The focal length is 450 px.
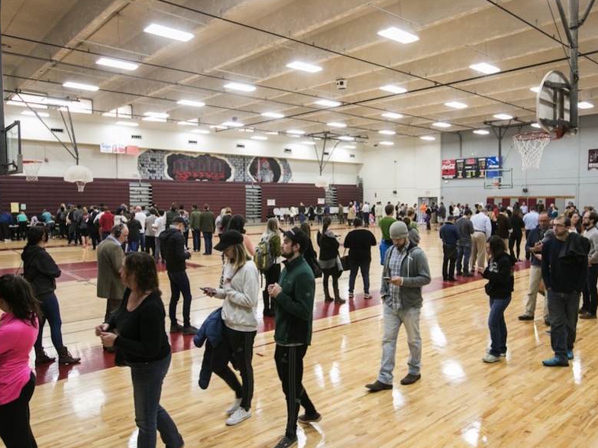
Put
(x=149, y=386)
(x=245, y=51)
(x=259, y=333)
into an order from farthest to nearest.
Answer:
1. (x=245, y=51)
2. (x=259, y=333)
3. (x=149, y=386)

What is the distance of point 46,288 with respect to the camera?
4.71m

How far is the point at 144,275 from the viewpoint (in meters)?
2.66

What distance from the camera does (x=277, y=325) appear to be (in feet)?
10.3

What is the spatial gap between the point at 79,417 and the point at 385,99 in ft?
51.6

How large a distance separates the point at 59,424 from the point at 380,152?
2911cm

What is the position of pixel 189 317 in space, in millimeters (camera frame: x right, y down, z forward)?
(-1463, 1255, 6064)

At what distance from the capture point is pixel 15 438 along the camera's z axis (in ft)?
8.40

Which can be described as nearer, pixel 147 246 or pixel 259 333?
pixel 259 333

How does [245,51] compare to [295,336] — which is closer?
[295,336]

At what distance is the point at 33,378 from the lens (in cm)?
272

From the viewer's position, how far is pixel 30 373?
8.78ft

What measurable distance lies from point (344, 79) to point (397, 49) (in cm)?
229

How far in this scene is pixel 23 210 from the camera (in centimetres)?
1998

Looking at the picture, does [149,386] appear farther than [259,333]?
No

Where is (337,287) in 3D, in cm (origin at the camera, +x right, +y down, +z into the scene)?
(66, 108, 760)

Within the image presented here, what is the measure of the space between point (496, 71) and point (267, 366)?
39.4ft

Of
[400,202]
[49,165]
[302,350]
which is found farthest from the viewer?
[400,202]

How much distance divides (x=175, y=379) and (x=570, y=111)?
19.3ft

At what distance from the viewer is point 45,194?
2054 centimetres

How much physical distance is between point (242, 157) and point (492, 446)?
24.9 metres

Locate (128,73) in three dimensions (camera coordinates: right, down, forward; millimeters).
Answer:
(-5829, -5173, 15623)

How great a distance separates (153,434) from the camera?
9.19 feet
